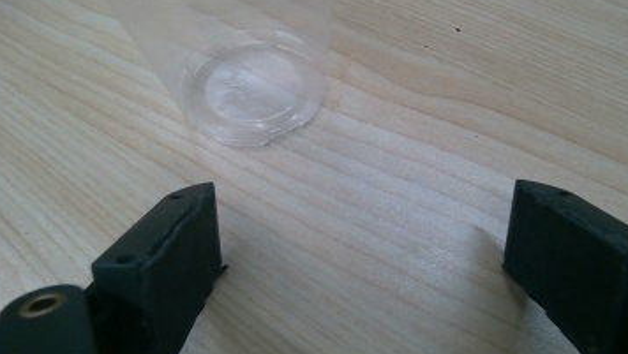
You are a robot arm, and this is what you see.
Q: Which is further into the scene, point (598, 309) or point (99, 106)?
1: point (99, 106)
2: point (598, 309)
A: 1
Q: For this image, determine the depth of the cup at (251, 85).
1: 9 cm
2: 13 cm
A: 2
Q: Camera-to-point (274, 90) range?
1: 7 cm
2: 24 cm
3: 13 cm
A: 3
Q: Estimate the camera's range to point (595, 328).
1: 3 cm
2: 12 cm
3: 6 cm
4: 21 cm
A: 3
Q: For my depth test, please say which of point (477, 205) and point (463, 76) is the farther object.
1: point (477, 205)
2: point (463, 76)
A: 2
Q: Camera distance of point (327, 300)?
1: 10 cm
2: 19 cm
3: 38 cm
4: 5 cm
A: 1
